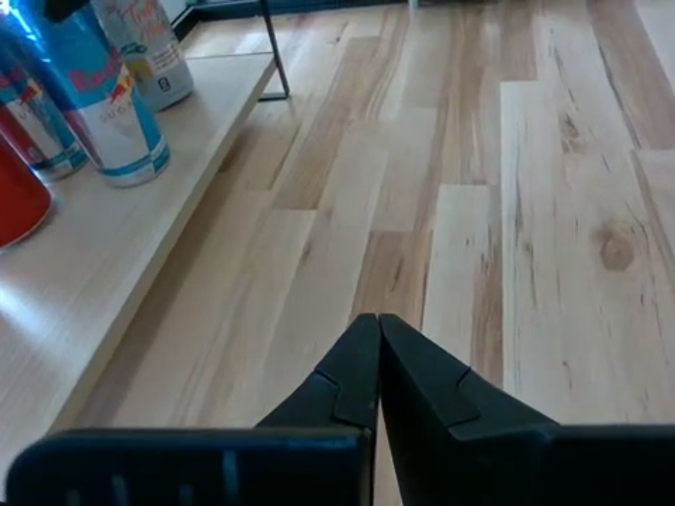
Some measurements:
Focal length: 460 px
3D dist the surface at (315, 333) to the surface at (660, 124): 30.7 cm.
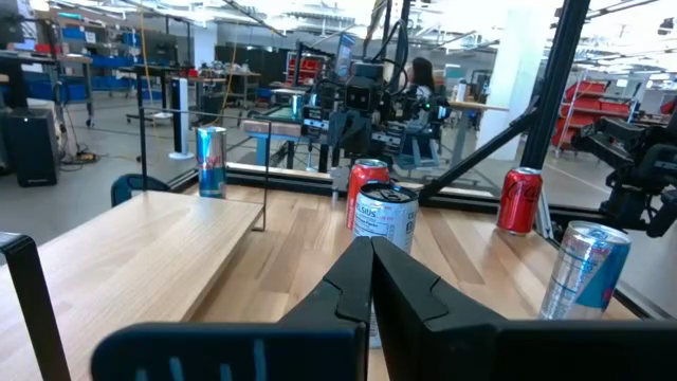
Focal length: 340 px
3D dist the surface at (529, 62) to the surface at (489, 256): 428.1 cm.
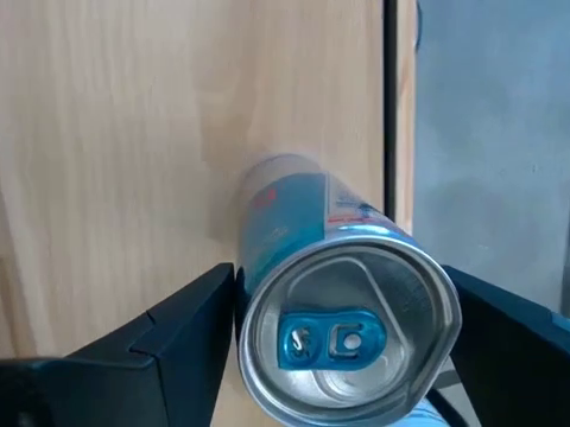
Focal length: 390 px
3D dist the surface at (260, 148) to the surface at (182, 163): 4.1 cm.
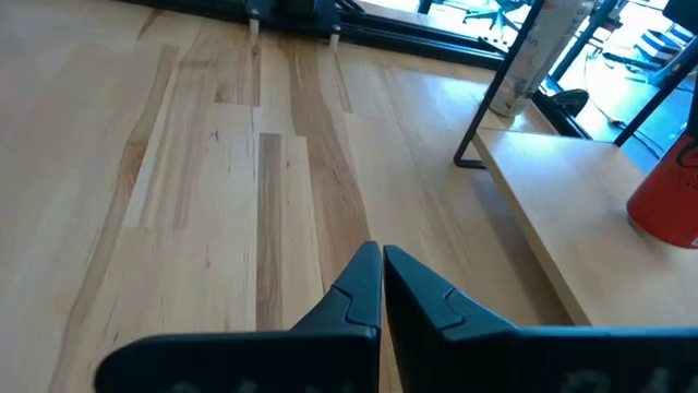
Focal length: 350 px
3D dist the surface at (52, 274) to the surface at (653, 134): 365.1 cm.
